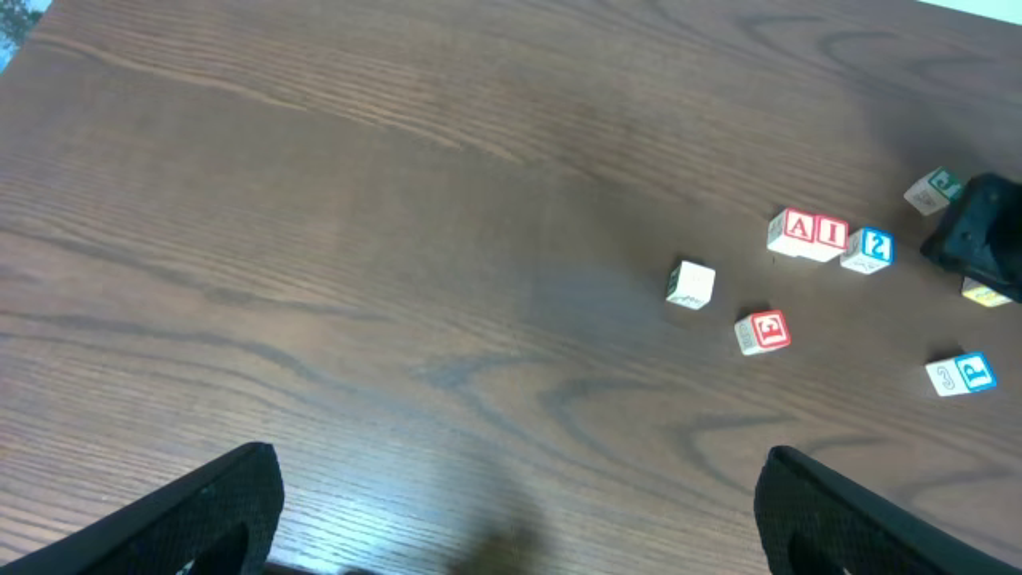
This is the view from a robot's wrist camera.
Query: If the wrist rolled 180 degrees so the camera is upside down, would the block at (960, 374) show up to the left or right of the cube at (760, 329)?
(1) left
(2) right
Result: 1
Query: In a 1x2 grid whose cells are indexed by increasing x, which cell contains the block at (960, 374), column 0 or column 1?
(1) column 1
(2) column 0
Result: 1
